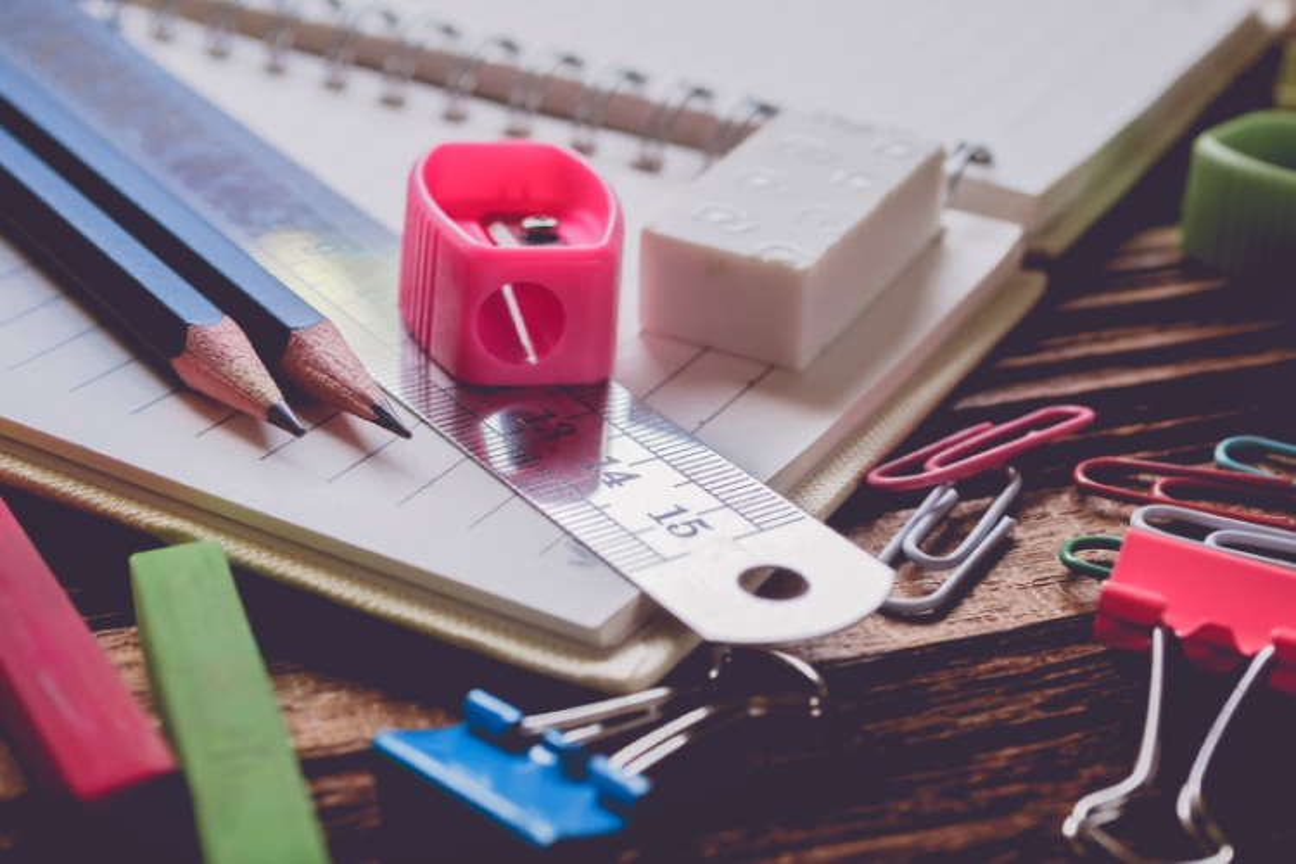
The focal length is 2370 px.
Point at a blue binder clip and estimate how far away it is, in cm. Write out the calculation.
Position in the image: (567, 757)
Edge pixels: (384, 813), (823, 681)
Size in pixels = √((823 - 384)² + (813 - 681)²) = 458 px
Physical size ≈ 4.4 cm
Depth = focal length × physical size / size in pixels = 2370 × 4.4 / 458 = 22.8 cm
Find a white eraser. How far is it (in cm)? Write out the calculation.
Position in the image: (788, 237)
Edge pixels: (640, 320), (940, 151)
Size in pixels = √((940 - 640)² + (320 - 151)²) = 344 px
Physical size ≈ 4.2 cm
Depth = focal length × physical size / size in pixels = 2370 × 4.2 / 344 = 28.9 cm
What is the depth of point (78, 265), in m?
0.28
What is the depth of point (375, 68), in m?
0.36
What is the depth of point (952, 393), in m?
0.29
